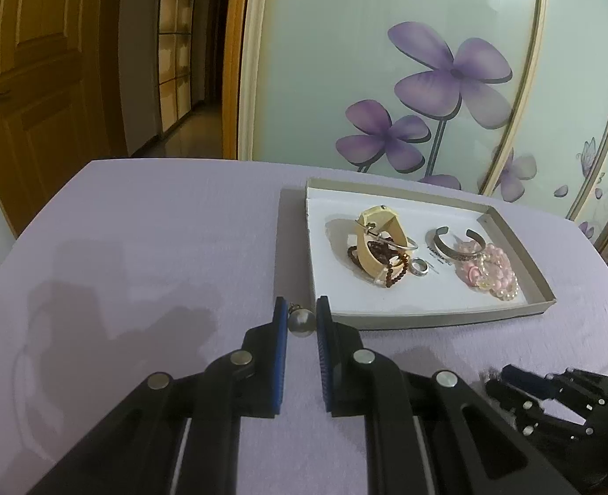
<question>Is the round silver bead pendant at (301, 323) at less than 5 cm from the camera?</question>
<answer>no</answer>
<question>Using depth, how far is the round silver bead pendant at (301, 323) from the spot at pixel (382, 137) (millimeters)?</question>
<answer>That's roughly 696 mm.</answer>
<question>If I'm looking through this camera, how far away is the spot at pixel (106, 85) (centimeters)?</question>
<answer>It's roughly 101.5 cm from the lens.</answer>
